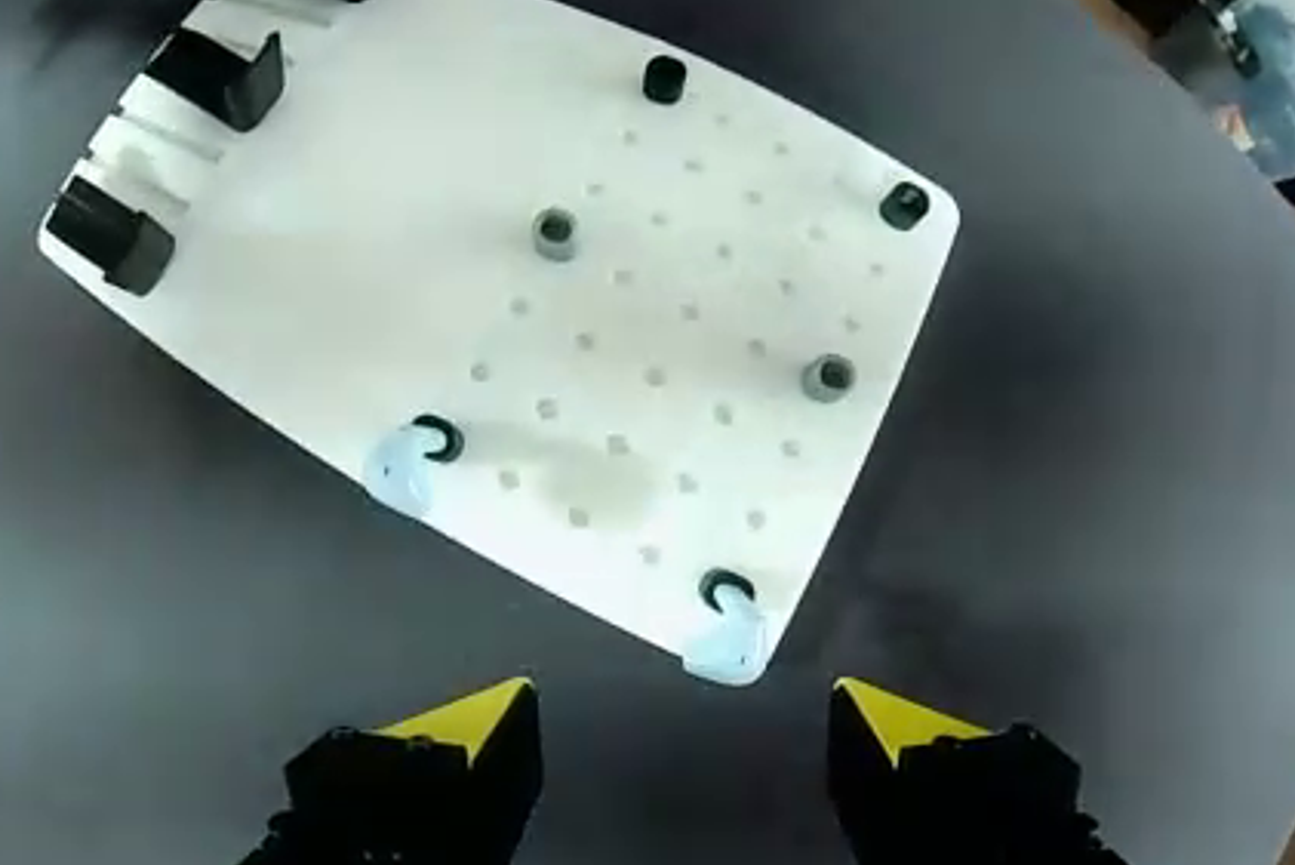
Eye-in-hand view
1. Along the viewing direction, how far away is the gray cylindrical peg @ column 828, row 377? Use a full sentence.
Relative to the camera, the gray cylindrical peg @ column 828, row 377 sits at a depth of 0.171 m.
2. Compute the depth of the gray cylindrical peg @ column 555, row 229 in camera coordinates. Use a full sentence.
In this image, the depth of the gray cylindrical peg @ column 555, row 229 is roughly 0.158 m.
